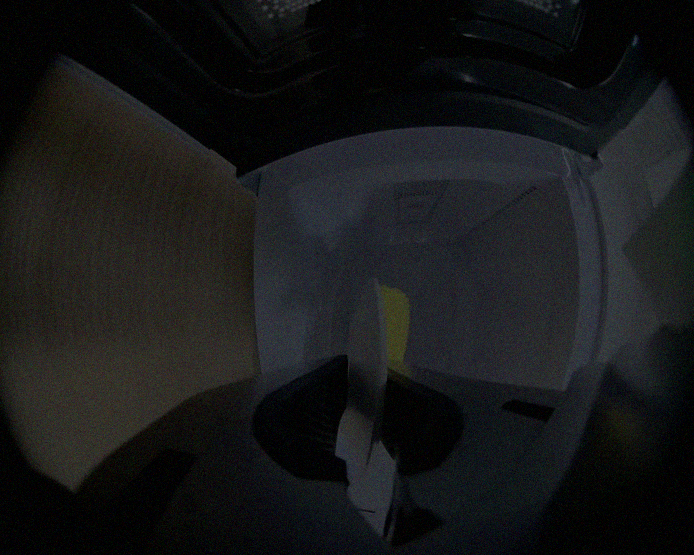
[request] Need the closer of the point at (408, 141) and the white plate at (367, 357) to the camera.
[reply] The point at (408, 141).
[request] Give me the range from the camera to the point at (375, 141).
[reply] 66 millimeters.
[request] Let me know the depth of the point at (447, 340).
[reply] 284 millimeters.
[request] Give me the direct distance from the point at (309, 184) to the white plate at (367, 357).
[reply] 111 millimeters.
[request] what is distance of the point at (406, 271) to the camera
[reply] 300 millimeters.
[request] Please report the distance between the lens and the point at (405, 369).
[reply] 81 millimeters.
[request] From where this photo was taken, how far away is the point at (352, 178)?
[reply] 88 millimeters.
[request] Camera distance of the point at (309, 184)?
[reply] 93 millimeters.
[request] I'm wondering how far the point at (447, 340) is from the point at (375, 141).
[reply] 344 millimeters.
